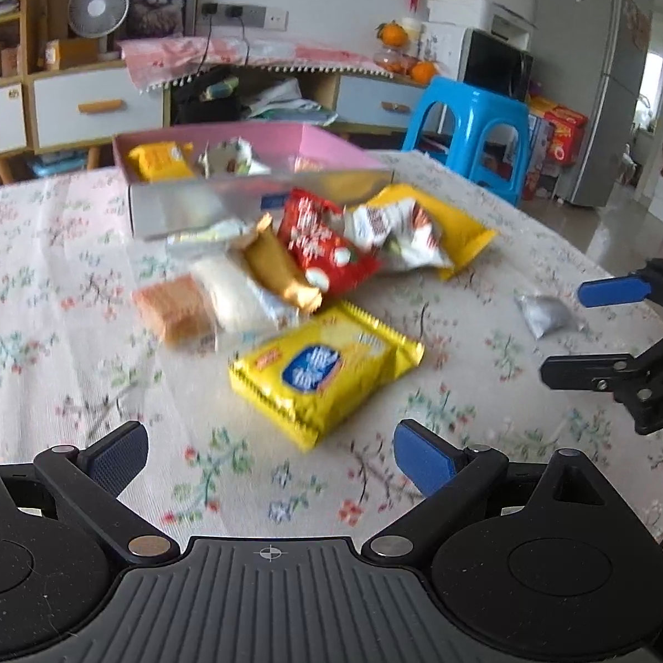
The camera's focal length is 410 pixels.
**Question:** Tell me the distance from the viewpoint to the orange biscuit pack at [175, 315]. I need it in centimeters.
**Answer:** 22.1 cm

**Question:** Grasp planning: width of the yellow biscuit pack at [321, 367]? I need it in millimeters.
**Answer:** 51 mm

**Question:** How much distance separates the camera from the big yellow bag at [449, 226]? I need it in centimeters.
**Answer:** 30.5 cm

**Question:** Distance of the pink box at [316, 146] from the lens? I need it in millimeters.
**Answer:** 488 mm

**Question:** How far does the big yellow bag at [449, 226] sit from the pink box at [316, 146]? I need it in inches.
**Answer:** 9.8 in

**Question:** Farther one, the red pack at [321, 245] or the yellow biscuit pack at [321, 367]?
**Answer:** The red pack

